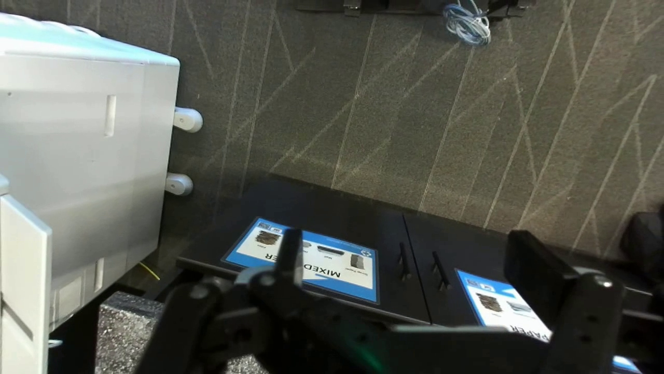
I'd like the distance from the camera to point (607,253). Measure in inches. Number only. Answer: 50.1
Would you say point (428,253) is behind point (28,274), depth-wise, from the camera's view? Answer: yes
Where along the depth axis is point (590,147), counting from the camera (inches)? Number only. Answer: 46.7
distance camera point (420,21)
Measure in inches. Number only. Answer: 44.5
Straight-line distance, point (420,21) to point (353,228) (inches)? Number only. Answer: 25.7
